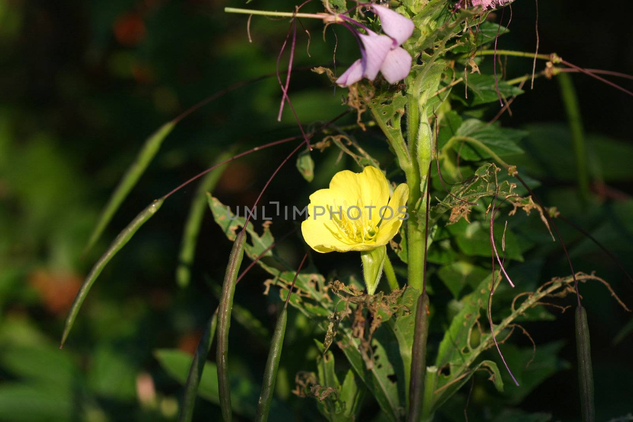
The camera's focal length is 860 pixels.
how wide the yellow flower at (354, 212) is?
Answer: 4.3 centimeters
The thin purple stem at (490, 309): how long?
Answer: 7.3 centimeters
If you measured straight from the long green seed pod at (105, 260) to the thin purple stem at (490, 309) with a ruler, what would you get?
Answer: 15.3 centimeters
